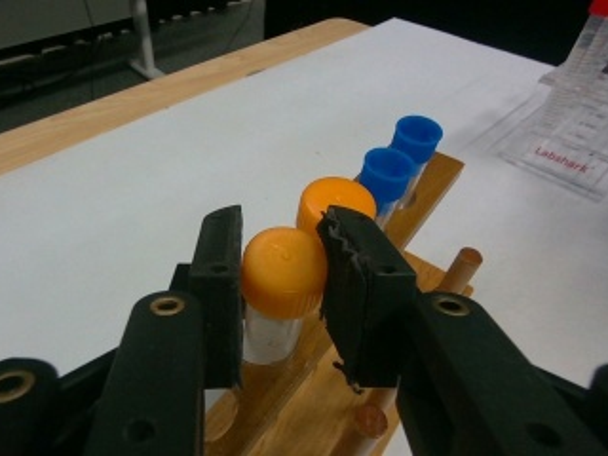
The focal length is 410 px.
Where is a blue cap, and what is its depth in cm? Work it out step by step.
Location: (420, 133)
Opposite edges: (395, 127), (434, 147)
Span in the image = √((434 − 395)² + (147 − 127)²) = 44 px
Actual span ≈ 1.5 cm
Depth = focal length × actual span ÷ span in the image = 410 × 1.5 ÷ 44 = 14.0 cm
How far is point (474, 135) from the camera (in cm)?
37.4
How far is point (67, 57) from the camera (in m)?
1.914
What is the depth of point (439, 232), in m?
0.284
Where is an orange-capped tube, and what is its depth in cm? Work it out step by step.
Location: (333, 190)
Opposite edges: (299, 213), (367, 191)
Span in the image = √((367 − 299)² + (213 − 191)²) = 71 px
Actual span ≈ 1.8 cm
Depth = focal length × actual span ÷ span in the image = 410 × 1.8 ÷ 71 = 10.4 cm
